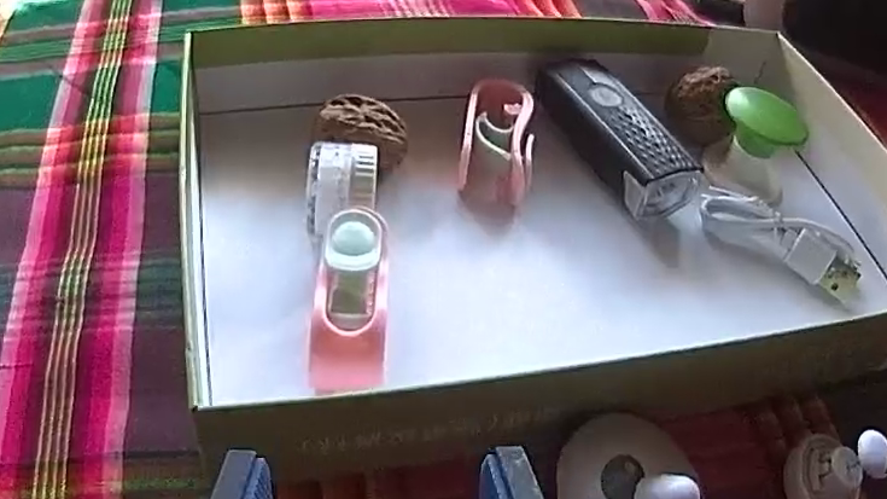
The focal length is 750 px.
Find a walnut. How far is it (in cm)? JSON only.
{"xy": [361, 121], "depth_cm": 21.9}
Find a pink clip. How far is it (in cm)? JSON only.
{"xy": [502, 104], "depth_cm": 24.6}
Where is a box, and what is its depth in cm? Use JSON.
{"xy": [536, 317], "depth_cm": 20.5}
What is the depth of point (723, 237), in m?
0.23
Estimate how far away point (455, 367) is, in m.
0.19
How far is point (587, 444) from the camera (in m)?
0.15
